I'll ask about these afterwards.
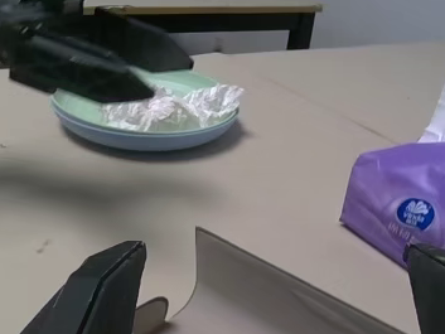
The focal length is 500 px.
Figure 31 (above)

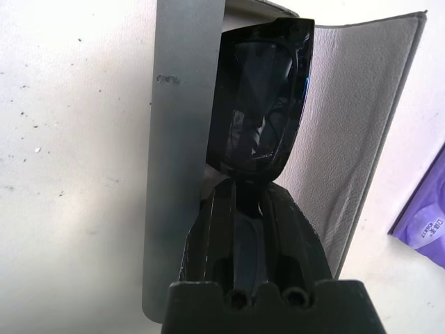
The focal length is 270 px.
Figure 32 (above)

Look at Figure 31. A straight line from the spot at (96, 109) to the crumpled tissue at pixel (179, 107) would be 0.113 m long.
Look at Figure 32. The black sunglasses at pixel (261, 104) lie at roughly 0.112 m from the camera.
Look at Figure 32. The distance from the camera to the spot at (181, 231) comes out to 0.116 m.
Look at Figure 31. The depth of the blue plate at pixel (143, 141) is 0.445 m.
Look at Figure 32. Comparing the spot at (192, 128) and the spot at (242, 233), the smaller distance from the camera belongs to the spot at (192, 128).
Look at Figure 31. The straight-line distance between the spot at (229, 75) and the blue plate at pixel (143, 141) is 0.318 m.
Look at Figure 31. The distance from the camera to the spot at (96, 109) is 0.527 m.
